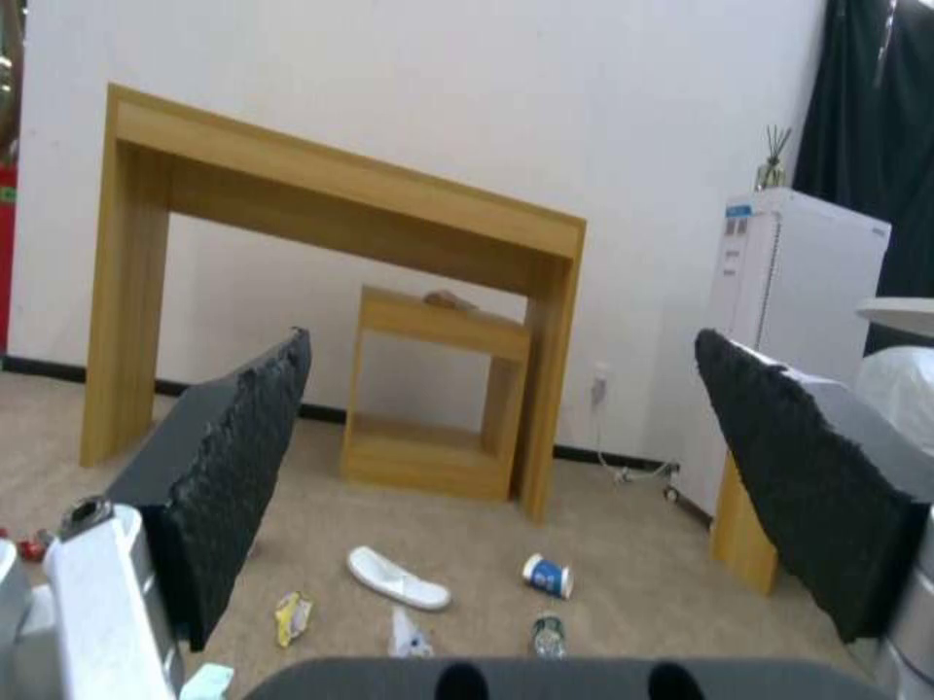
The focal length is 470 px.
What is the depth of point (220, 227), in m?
1.827
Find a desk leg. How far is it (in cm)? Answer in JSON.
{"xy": [134, 183], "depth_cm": 129.4}
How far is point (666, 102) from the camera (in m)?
2.164
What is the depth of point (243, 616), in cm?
90.2
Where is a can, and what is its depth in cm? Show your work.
Position in the image: (543, 575)
Opposite edges: (524, 565), (572, 586)
Size in the image = √((572 − 524)² + (586 − 565)²) = 52 px
Physical size ≈ 12.6 cm
Depth = focal length × physical size / size in the image = 470 × 12.6 / 52 = 113.9 cm
